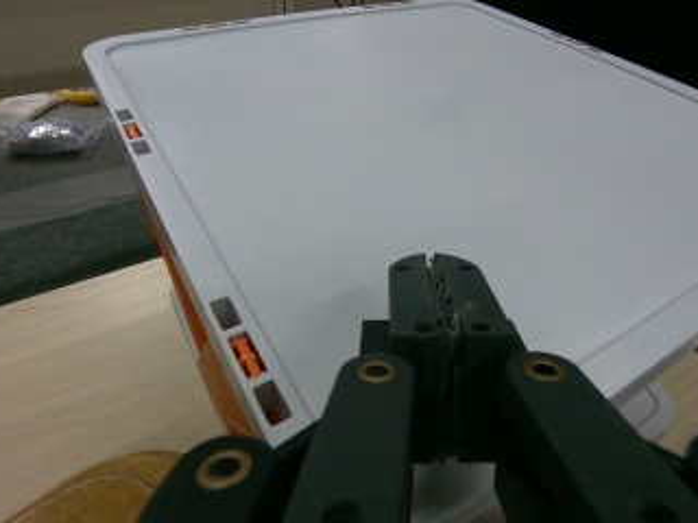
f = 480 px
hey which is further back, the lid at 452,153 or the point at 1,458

The point at 1,458 sits farther back.

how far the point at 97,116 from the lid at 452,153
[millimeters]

Close to 2081 mm.

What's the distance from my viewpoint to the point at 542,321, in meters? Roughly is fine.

Close to 0.10 m.

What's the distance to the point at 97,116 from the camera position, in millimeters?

Roughly 1918 mm from the viewpoint.

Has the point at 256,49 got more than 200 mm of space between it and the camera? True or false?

true

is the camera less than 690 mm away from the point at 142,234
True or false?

false

